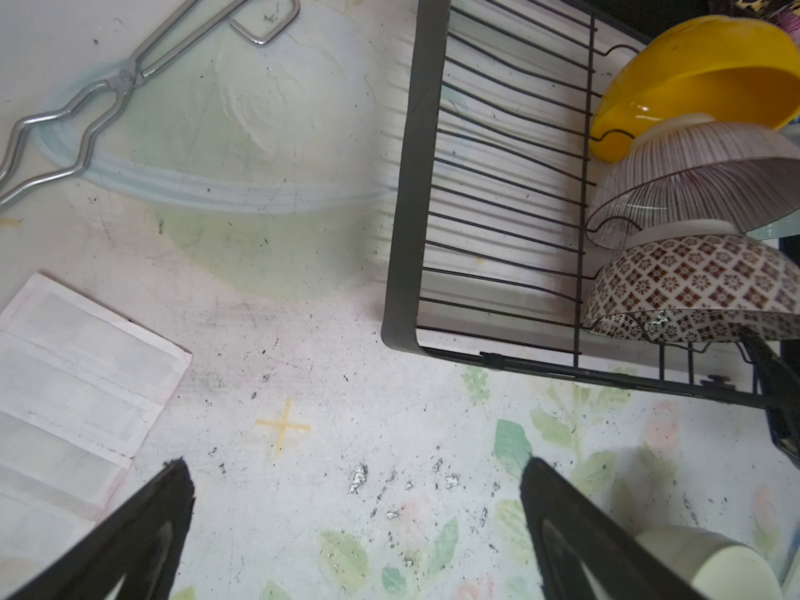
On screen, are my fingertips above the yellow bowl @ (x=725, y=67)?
No.
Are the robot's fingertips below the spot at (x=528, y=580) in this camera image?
No.
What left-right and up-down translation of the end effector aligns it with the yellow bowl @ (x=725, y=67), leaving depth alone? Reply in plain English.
Go 0.215 m right and 0.108 m up.
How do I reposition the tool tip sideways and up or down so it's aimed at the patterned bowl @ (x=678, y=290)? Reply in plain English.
0.181 m right and 0.002 m up to line up with the patterned bowl @ (x=678, y=290).
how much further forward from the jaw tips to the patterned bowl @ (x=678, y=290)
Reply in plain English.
0.105 m along the approach axis.
